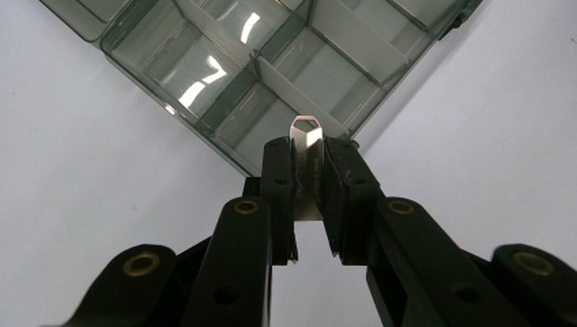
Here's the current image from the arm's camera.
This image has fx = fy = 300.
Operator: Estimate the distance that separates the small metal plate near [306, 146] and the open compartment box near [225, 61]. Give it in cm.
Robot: 12.9 centimetres
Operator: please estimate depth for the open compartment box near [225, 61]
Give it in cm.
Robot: 19.1 centimetres
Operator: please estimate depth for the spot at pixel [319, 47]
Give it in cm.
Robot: 19.3 centimetres
